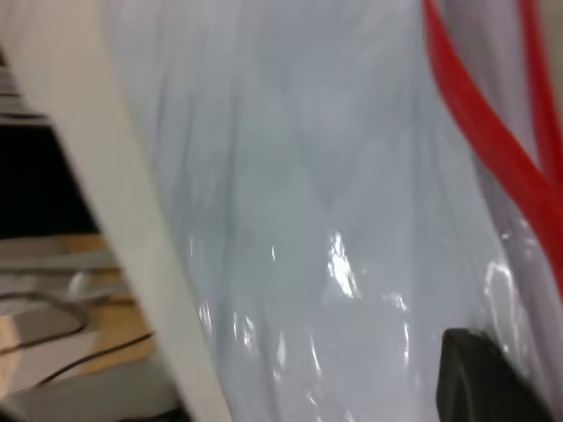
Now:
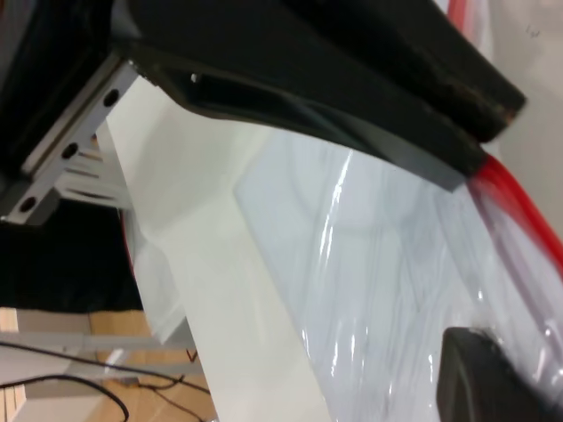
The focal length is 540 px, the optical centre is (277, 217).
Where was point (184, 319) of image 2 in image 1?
hidden
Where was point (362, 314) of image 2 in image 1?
[226, 100]
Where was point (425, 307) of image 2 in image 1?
[282, 62]
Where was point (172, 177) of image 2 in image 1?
[35, 31]
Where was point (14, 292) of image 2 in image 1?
out of view
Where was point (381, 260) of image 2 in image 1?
[233, 28]
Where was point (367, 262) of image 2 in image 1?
[222, 36]
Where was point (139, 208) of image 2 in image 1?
[15, 82]
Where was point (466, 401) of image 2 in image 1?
on the gripper
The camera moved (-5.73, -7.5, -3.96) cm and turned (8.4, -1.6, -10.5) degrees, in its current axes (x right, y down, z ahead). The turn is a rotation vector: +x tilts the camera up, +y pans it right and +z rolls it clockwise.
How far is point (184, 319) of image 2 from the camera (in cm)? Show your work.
In image 1: hidden, so can't triangulate
Depth ≈ 99.4 cm
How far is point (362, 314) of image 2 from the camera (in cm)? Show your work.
In image 1: (226, 100)
Lens distortion: small
Corrected for the turn = (226, 100) rotated by (-8.4, 1.6, 10.5) degrees = (257, 175)
Parallax in y = 175 - 314 = -139 px
Pixels from centre = 175 - 217 = -42 px
Depth = (focal length × move down - pixels from centre × move ahead) / parallax = (540 × (-7.5) - (-42) × (-3.96)) / (-139) = (-4050 - 166.32) / (-139) = -4216.32 / (-139) = 30.3 cm
